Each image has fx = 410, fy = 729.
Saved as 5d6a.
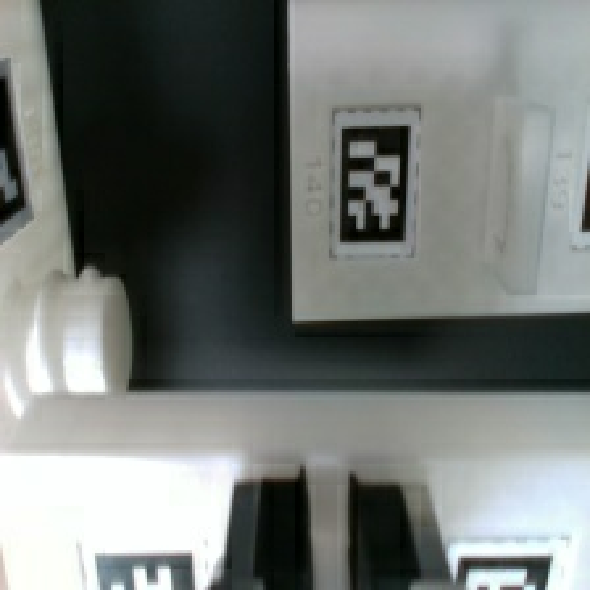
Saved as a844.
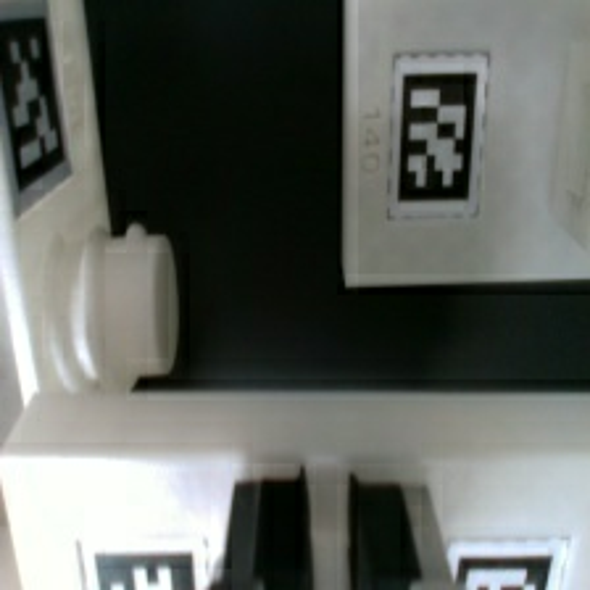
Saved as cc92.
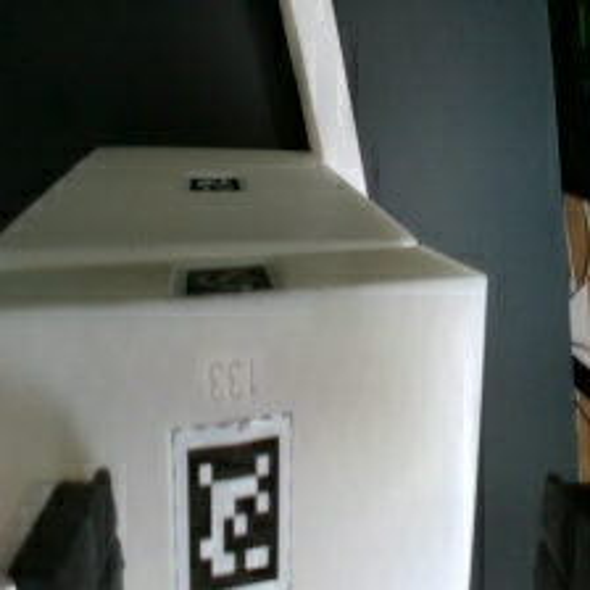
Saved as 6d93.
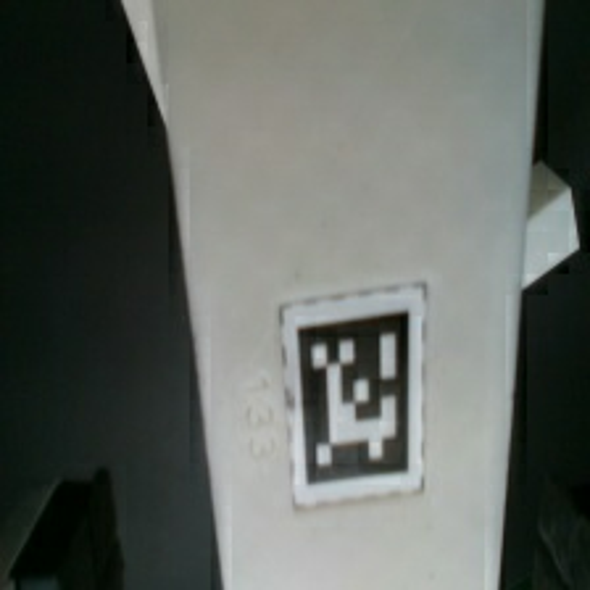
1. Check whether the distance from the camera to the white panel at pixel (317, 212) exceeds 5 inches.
Nope
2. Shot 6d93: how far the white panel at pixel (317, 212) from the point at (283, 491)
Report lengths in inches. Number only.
1.3
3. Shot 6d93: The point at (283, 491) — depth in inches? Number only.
3.3
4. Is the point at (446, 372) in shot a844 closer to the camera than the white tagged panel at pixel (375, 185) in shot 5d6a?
Nope
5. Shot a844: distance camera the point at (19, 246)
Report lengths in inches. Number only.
3.5
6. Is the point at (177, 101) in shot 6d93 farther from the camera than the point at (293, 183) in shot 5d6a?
Nope
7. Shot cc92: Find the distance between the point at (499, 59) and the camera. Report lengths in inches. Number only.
10.8
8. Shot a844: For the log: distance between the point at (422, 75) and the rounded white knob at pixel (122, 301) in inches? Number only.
3.3
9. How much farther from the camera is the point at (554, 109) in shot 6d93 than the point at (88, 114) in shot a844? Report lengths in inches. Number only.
4.2
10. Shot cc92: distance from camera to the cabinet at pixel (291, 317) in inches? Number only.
3.5
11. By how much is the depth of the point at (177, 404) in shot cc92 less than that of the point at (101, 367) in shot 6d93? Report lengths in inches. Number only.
7.1
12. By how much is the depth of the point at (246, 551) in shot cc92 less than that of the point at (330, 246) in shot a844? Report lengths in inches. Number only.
1.6
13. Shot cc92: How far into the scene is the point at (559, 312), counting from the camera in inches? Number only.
12.5
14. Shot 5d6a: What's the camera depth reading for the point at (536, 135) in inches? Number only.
4.1
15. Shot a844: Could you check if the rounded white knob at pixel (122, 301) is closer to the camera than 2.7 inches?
Nope
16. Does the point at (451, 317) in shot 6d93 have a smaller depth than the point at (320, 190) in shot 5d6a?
Yep
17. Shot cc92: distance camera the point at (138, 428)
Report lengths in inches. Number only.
3.4
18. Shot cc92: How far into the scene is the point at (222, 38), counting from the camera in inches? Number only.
9.2
